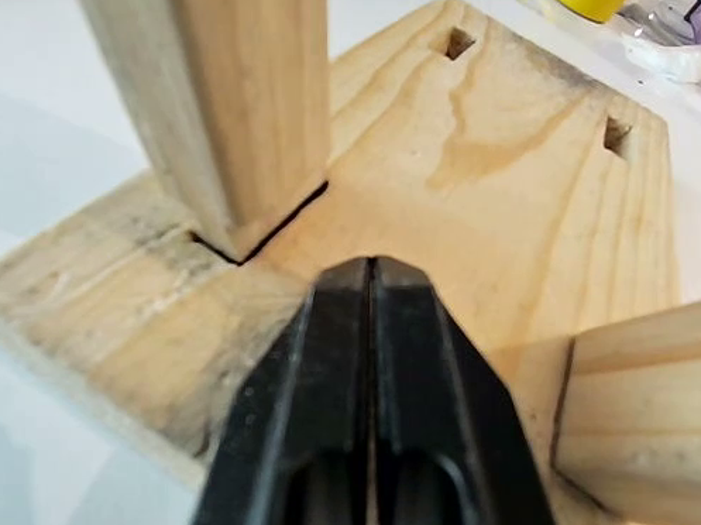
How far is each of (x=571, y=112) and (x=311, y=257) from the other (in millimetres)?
140

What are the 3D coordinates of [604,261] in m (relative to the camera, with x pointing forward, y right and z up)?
(0.128, 0.076, 0.000)

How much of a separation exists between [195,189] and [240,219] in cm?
1.1

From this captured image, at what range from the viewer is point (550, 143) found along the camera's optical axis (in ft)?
0.518

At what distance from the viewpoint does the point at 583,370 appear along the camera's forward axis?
0.328ft

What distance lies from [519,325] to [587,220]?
5.1cm

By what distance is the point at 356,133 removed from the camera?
0.131 meters

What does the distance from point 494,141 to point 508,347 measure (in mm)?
78

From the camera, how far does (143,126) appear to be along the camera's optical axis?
0.075 metres

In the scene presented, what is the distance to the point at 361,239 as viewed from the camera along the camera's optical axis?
11.1 cm

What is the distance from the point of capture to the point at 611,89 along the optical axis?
20.7 cm

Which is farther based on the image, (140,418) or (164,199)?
(164,199)

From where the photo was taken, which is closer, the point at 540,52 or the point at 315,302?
the point at 315,302

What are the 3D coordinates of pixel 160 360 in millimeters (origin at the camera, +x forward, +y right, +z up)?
(82, -36, -19)

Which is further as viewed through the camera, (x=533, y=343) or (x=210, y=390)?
(x=533, y=343)

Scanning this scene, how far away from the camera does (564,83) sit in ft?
0.629

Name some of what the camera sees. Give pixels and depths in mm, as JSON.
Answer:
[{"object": "seat board", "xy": [494, 167], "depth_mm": 140}]

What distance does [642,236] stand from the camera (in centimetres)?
14.1
